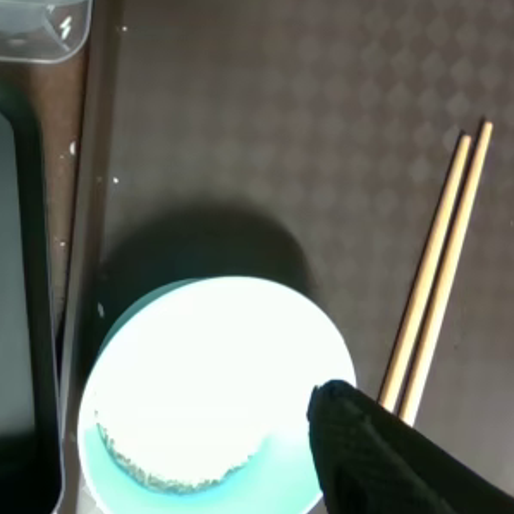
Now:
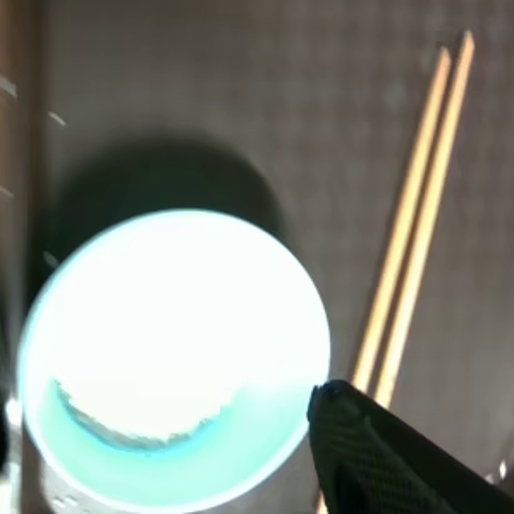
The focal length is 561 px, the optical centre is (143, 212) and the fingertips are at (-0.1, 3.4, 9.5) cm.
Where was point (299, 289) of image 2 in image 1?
[328, 343]
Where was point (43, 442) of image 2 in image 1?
[91, 484]
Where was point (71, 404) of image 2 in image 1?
[113, 448]
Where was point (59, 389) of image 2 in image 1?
[103, 434]
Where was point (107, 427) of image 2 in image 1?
[143, 470]
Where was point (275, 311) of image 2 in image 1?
[306, 368]
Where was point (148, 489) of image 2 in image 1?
out of view
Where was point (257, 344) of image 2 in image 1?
[285, 397]
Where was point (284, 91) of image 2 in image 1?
[320, 164]
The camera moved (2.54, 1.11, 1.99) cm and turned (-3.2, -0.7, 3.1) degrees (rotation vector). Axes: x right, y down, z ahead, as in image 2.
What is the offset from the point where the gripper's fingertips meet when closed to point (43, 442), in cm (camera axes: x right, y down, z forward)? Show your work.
In image 1: (91, 484)
Lens distortion: small
Without the rotation = (91, 484) rotated by (3.2, 0.7, -3.1) degrees = (113, 448)
Parallax in x = 113 − 43 = 70 px
Pixels from centre = 113 − 143 = -30 px
Depth = (focal length × move right − pixels from centre × move ahead) / parallax = (561 × 2.54 − (-30) × 1.99) / 70 = (1424.94 − (-59.7)) / 70 = 1484.64 / 70 = 21.2 cm
Right of the camera = (x − centre x) × depth / focal length = (43 − 143) × 21.2 / 561 = -3.8 cm
Down from the camera = (y − centre y) × depth / focal length = (442 − 212) × 21.2 / 561 = 8.7 cm
Offset = (right, down, depth) − fingertips = (-3.8, 8.7, 21.2) − (-0.1, 3.4, 9.5) = (-3.7, 5.3, 11.7) cm
If I closed now, would that point be between the fingertips? no
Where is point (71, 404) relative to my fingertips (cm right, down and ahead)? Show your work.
In image 1: (113, 448)
Lens distortion: small
Without the rotation = (113, 448) rotated by (3.2, 0.7, -3.1) degrees = (132, 413)
Parallax in x = 132 − 71 = 61 px
Pixels from centre = 132 − 143 = -11 px
Depth = (focal length × move right − pixels from centre × move ahead) / parallax = (561 × 2.54 − (-11) × 1.99) / 61 = (1424.94 − (-21.89)) / 61 = 1446.83 / 61 = 23.7 cm
Right of the camera = (x − centre x) × depth / focal length = (71 − 143) × 23.7 / 561 = -3.0 cm
Down from the camera = (y − centre y) × depth / focal length = (404 − 212) × 23.7 / 561 = 8.1 cm
Offset = (right, down, depth) − fingertips = (-3.0, 8.1, 23.7) − (-0.1, 3.4, 9.5) = (-2.9, 4.7, 14.2) cm
If I closed now, would that point be between the fingertips? no
